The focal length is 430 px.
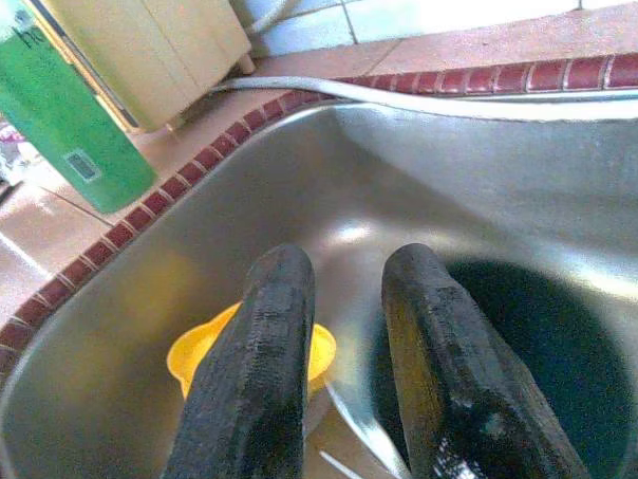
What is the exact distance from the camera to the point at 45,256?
347 mm

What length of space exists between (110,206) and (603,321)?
0.372 meters

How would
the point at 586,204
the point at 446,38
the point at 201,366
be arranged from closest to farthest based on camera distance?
1. the point at 201,366
2. the point at 586,204
3. the point at 446,38

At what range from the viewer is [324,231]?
41.5 cm

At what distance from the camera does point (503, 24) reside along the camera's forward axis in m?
0.295

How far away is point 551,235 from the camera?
288mm

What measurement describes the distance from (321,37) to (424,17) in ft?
0.376

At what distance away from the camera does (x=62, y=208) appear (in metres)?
0.413

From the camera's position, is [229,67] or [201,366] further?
[229,67]

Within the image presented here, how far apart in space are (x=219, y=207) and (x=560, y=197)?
0.847ft

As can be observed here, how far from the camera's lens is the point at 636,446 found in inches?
8.95

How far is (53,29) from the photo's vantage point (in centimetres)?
33.0

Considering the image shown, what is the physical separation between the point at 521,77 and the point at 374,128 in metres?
0.109

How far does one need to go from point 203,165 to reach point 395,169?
0.525 ft

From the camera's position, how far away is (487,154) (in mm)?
271

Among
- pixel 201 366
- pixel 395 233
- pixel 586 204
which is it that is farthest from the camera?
pixel 395 233

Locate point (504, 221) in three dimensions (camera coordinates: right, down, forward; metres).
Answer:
(0.134, -0.013, 0.307)

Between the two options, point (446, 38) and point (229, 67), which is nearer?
point (446, 38)

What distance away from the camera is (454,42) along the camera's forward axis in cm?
30.9

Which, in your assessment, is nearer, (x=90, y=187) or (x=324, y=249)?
(x=90, y=187)

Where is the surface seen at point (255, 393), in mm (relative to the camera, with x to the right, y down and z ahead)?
(-9, 21, 58)

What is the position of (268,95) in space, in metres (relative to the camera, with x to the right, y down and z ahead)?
(-0.046, -0.132, 0.390)

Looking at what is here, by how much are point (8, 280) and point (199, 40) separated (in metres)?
0.267
